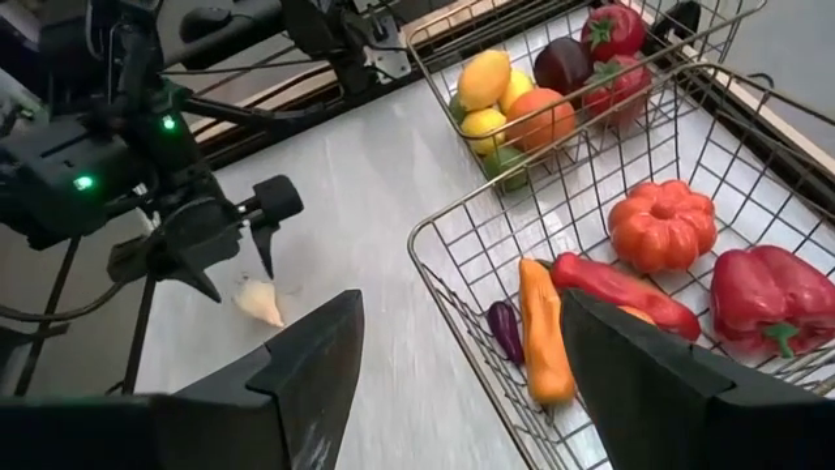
How far does the hand need to go straight ahead to be even with the carrot at pixel (546, 334), in centimetres? 19.4
Work out how far the gripper fingertips are from the red pepper at pixel (770, 299). Measure in centimetres. 29.1
In the image from the wrist camera, what shift lines the gripper up on the carrot at pixel (546, 334), in centimetres? right 8.8; down 13.7
Report fingertip-to-small orange pumpkin at pixel (663, 223) range. Measure in centimetres. 29.5
